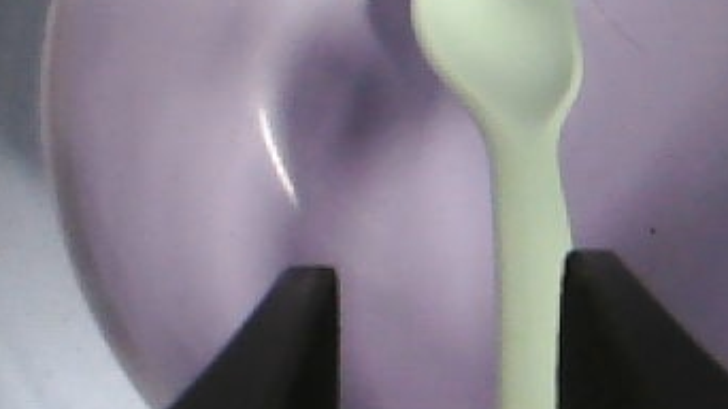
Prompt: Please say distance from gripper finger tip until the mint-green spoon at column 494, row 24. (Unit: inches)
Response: 3

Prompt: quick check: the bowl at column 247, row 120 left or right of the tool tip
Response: left

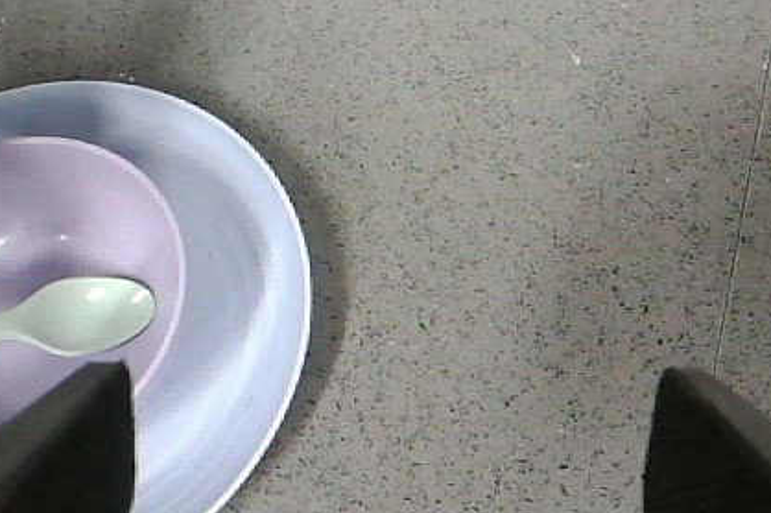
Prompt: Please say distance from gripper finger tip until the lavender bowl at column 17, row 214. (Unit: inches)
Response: 13

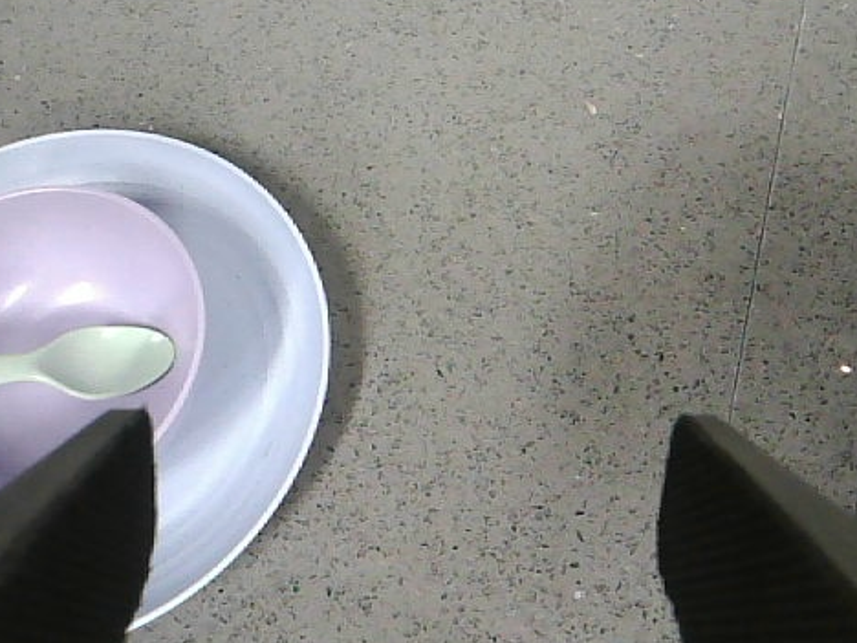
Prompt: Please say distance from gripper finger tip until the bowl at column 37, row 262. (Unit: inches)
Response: 13

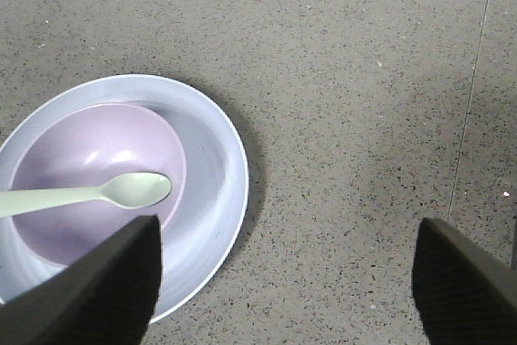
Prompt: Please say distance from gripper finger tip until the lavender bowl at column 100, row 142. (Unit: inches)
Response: 13

